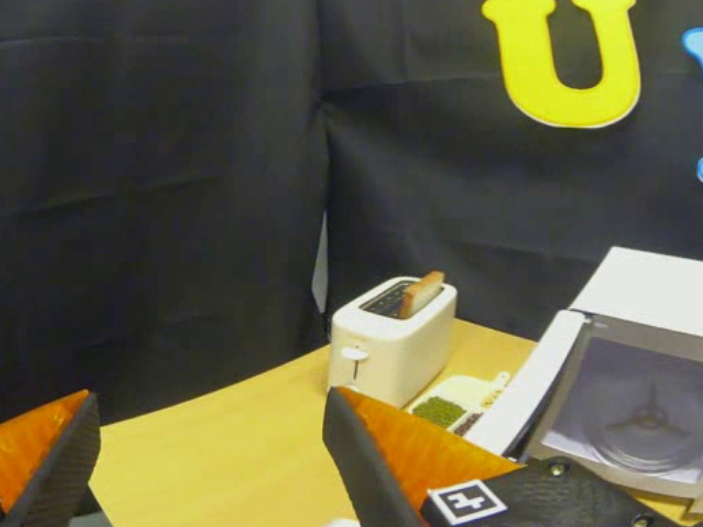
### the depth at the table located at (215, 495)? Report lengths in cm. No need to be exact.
45 centimeters

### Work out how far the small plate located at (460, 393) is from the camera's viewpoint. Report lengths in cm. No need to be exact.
67 centimeters

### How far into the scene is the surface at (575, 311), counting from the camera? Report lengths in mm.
418 millimeters

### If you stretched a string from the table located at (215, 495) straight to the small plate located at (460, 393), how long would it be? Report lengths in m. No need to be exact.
0.40 meters

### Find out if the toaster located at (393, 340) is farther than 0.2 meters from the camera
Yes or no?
yes

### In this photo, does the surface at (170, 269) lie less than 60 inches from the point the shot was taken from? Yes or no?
yes

